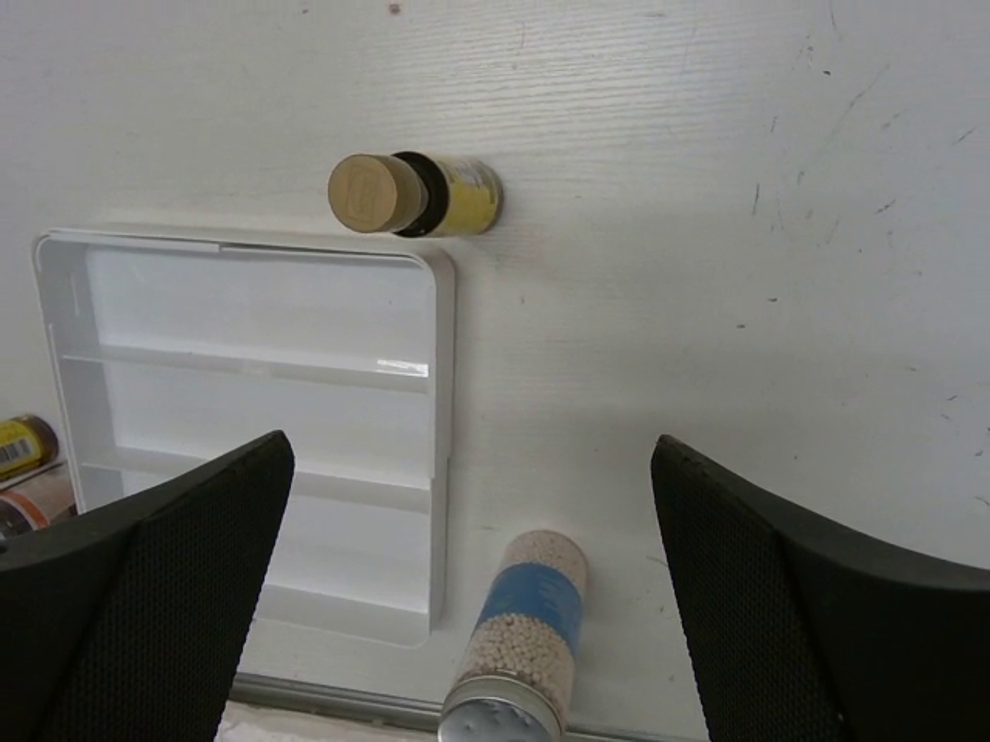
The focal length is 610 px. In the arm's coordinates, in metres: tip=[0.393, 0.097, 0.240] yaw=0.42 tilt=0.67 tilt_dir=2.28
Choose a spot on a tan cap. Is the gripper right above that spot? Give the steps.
Tan cap: at (376, 194)
Spot straight below the gripper: (572, 317)
Gap right in the picture ~ -0.055 m
Gap up in the picture ~ 0.064 m
Picture right, in the arm's axes = (cos(yaw), sin(yaw)) = (cos(0.42), sin(0.42)) = (0.913, 0.408)
Picture up, in the arm's axes = (-sin(yaw), cos(yaw)) = (-0.408, 0.913)
Move = gap right * picture right + gap up * picture up = -0.055 * (0.913, 0.408) + 0.064 * (-0.408, 0.913) = (-0.076, 0.036) m
Target = tip + move = (0.393, 0.097) + (-0.076, 0.036) = (0.317, 0.133) m
Length of the move = sqrt((-0.076)**2 + 0.036**2) = 0.084 m
Lined up (within 0.02 m)? 0.084 >= 0.02, so no
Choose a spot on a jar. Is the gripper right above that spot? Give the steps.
Jar: at (514, 680)
Spot straight below the gripper: (572, 317)
Gap right in the picture ~ -0.006 m
Gap up in the picture ~ -0.151 m
Picture right, in the arm's axes = (cos(yaw), sin(yaw)) = (cos(0.42), sin(0.42)) = (0.913, 0.408)
Picture up, in the arm's axes = (-sin(yaw), cos(yaw)) = (-0.408, 0.913)
Move = gap right * picture right + gap up * picture up = -0.006 * (0.913, 0.408) + (-0.151) * (-0.408, 0.913) = (0.056, -0.140) m
Target = tip + move = (0.393, 0.097) + (0.056, -0.140) = (0.449, -0.043) m
Length of the move = sqrt(0.056**2 + (-0.140)**2) = 0.151 m
Lined up (within 0.02 m)? 0.151 >= 0.02, so no
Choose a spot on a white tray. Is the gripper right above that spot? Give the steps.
White tray: at (194, 347)
Spot straight below the gripper: (572, 317)
Gap right in the picture ~ -0.259 m
Gap up in the picture ~ -0.029 m
Picture right, in the arm's axes = (cos(yaw), sin(yaw)) = (cos(0.42), sin(0.42)) = (0.913, 0.408)
Picture up, in the arm's axes = (-sin(yaw), cos(yaw)) = (-0.408, 0.913)
Move = gap right * picture right + gap up * picture up = -0.259 * (0.913, 0.408) + (-0.029) * (-0.408, 0.913) = (-0.225, -0.132) m
Target = tip + move = (0.393, 0.097) + (-0.225, -0.132) = (0.168, -0.035) m
Length of the move = sqrt((-0.225)**2 + (-0.132)**2) = 0.261 m
Lined up (within 0.02 m)? 0.261 >= 0.02, so no
